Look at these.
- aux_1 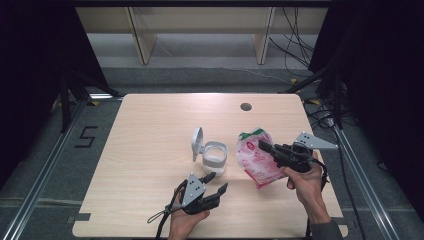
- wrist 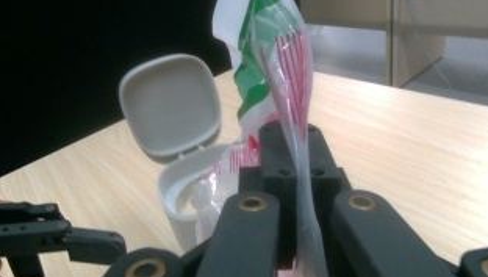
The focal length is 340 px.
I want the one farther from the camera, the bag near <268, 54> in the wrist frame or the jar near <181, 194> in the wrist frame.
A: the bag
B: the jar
B
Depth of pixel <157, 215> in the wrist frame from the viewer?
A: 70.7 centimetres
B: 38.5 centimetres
B
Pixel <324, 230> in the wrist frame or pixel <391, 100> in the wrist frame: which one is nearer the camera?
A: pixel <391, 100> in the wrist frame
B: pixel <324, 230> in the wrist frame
B
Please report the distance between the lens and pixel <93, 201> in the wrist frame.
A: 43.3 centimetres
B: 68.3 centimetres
A
